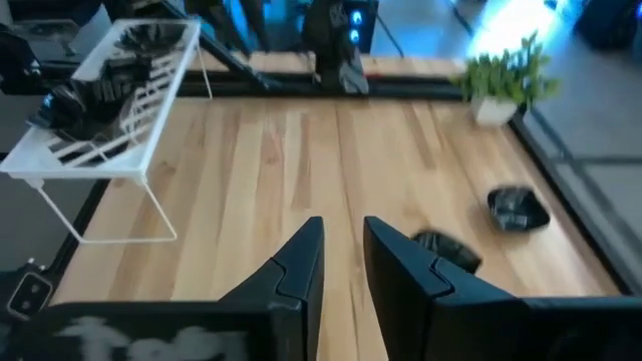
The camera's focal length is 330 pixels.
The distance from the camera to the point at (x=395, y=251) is 0.079 meters.
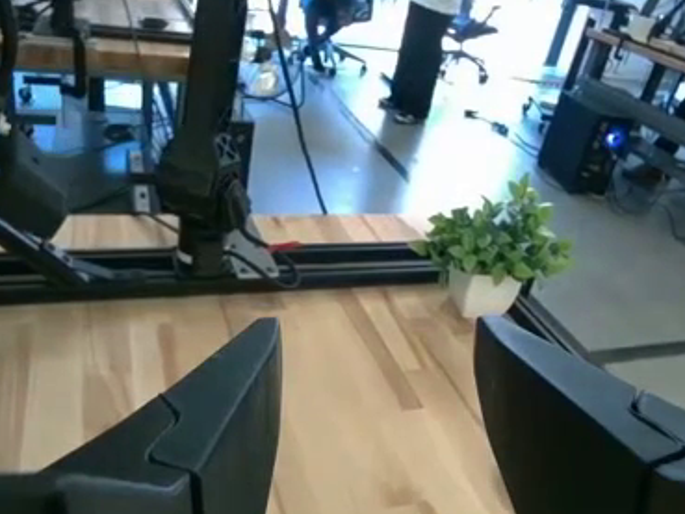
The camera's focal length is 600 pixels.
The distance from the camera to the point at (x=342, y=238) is 0.829 meters.
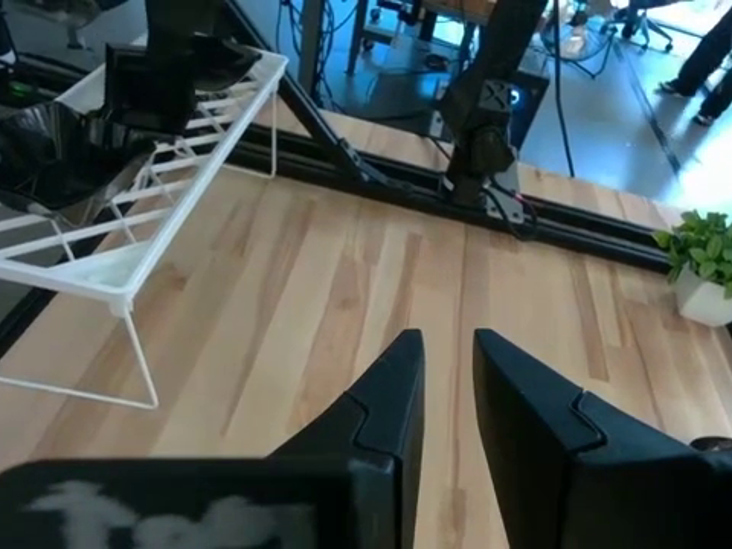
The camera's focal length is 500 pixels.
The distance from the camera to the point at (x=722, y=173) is 2.754 meters.
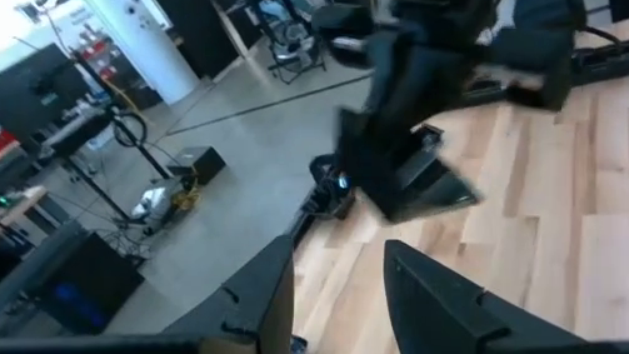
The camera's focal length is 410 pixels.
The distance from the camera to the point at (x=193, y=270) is 2.536 meters.
